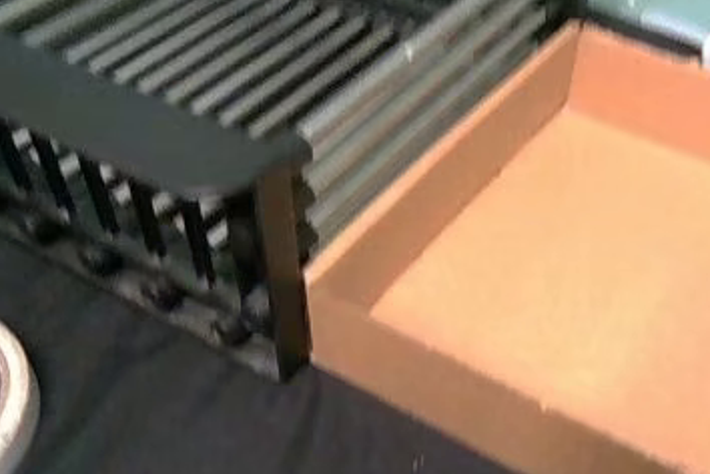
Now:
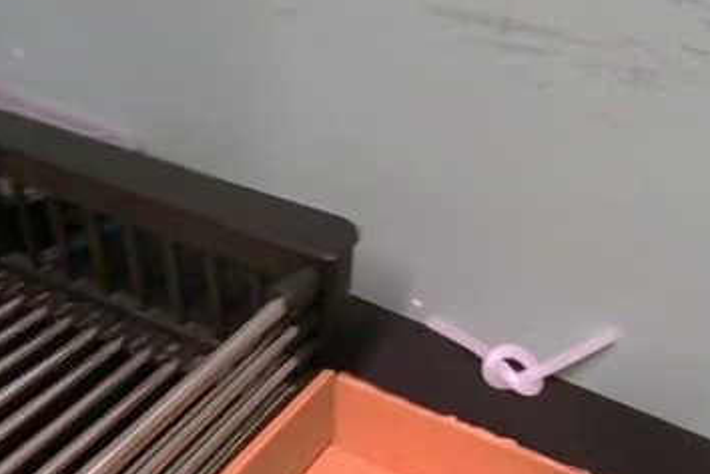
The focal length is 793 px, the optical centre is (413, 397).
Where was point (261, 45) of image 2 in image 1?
out of view
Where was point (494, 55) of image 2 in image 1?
out of view
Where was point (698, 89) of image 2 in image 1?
out of view
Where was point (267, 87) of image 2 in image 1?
out of view
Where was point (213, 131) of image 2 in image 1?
out of view
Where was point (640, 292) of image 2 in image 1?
out of view
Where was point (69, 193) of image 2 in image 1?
out of view
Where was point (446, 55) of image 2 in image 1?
out of view
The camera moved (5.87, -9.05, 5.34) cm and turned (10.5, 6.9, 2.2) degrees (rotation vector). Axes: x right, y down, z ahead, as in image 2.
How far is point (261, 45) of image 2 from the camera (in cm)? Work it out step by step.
Match in image 1: out of view, so can't triangulate
Depth ≈ 38.6 cm
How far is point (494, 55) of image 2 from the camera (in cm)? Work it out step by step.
Match in image 1: out of view, so can't triangulate
Depth ≈ 32.8 cm
